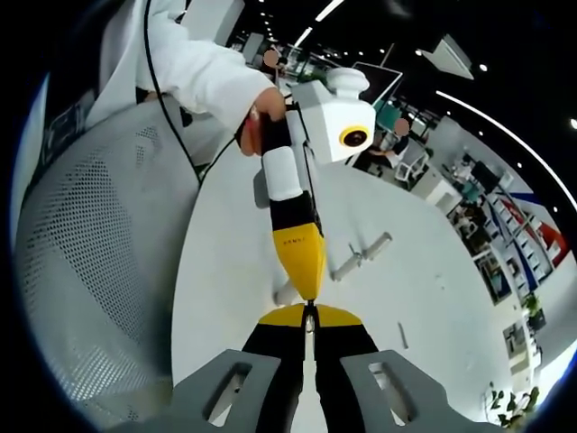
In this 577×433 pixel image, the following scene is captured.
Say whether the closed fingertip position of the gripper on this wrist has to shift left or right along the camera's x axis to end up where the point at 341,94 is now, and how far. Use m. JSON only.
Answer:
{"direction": "right", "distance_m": 0.031}

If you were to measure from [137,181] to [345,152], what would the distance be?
0.23m

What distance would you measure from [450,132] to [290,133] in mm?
6214

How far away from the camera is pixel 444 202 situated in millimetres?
2983

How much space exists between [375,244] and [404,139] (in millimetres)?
2265

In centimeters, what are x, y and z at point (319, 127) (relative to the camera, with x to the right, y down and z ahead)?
(1.5, -7.4, 14.0)

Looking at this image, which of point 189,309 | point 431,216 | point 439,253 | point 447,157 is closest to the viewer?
point 189,309

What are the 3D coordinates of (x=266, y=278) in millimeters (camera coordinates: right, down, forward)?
(-44, 75, 240)

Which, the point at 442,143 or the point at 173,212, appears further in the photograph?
the point at 442,143

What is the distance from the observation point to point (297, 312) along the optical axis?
3.83 inches

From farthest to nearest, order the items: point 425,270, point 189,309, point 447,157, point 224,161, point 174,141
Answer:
point 447,157, point 425,270, point 224,161, point 174,141, point 189,309

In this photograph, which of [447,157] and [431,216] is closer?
[431,216]

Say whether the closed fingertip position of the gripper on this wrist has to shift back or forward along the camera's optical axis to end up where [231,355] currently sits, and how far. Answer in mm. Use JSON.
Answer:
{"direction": "back", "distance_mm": 71}

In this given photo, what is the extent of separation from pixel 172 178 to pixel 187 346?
0.22 m

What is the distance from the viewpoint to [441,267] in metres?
0.47

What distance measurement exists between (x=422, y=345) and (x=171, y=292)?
417mm

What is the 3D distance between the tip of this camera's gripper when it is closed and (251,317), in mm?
104

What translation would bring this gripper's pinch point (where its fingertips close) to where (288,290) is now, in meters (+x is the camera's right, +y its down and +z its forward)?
(-0.016, 0.013, 0.073)

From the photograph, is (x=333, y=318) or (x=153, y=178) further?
(x=153, y=178)

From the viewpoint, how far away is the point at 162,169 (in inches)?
8.09

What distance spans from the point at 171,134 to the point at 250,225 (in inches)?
7.43

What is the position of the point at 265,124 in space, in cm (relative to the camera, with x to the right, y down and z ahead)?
(-2.8, -7.8, 14.1)

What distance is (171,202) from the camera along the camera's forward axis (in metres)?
0.23

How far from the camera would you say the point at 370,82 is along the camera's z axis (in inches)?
23.51

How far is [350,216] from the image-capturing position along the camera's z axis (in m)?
0.42

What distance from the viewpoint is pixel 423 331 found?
0.887ft

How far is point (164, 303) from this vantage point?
6.87 inches
